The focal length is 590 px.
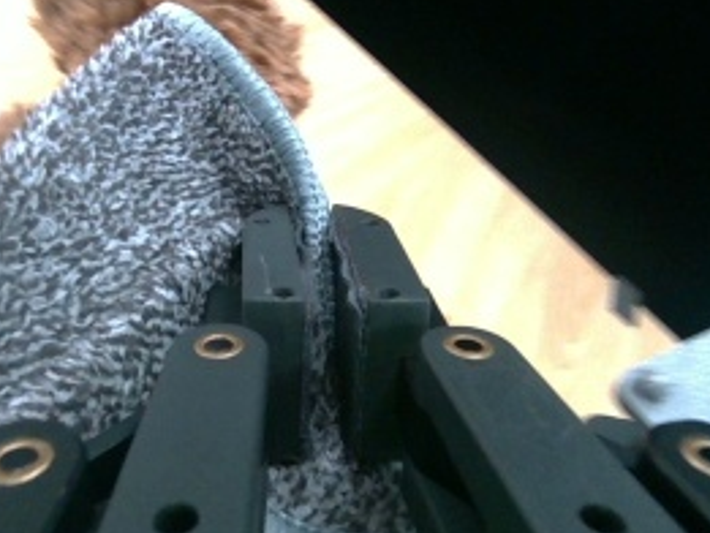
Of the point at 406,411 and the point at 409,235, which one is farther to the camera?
the point at 409,235

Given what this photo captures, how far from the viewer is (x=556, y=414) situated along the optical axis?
67 millimetres

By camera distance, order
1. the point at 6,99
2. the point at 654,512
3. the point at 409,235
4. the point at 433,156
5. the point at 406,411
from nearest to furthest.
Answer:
the point at 654,512
the point at 406,411
the point at 6,99
the point at 409,235
the point at 433,156

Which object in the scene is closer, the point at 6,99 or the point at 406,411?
the point at 406,411

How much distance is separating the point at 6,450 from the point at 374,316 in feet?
0.158

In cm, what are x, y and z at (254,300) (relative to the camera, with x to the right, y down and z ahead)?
(-1.4, 0.5, 8.1)

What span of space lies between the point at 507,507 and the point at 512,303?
31.8 centimetres

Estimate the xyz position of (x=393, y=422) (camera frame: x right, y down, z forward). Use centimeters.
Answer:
(0.5, 2.3, 8.7)

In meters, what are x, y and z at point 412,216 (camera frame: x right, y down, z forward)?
(0.032, -0.030, 0.359)

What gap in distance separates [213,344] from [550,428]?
0.133 feet

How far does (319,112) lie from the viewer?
370mm

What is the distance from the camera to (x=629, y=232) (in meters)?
0.541

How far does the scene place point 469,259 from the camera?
1.202 feet

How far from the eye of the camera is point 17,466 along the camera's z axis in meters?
0.057

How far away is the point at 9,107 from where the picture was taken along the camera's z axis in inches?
9.08

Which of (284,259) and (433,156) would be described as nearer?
(284,259)

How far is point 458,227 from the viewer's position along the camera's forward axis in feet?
1.253

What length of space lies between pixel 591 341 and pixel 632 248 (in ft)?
0.595

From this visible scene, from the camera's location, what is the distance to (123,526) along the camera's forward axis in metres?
0.048

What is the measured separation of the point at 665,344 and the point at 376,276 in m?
0.415

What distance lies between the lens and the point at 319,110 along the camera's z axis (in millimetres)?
372

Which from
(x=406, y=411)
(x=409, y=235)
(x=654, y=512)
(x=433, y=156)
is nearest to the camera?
(x=654, y=512)

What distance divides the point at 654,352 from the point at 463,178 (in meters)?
0.172
